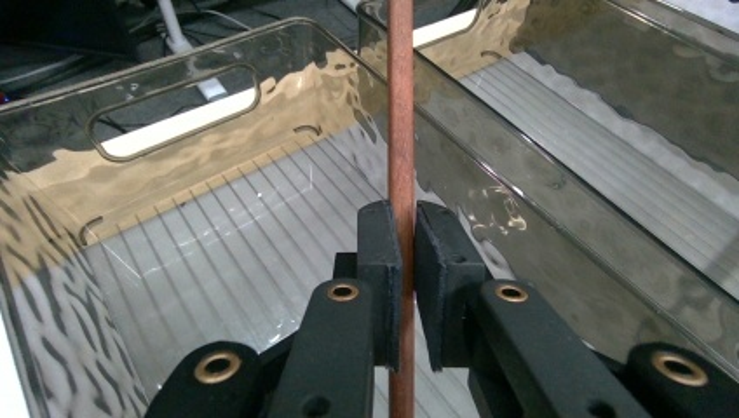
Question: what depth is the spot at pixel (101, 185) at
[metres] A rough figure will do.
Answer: 0.19m.

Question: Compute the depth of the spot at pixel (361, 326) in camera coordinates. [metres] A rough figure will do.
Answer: 0.06m.

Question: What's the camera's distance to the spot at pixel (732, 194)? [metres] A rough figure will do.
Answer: 0.24m.

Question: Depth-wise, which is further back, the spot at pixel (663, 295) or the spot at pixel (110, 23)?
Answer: The spot at pixel (110, 23).

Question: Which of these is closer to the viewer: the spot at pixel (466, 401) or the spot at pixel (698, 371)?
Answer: The spot at pixel (698, 371).

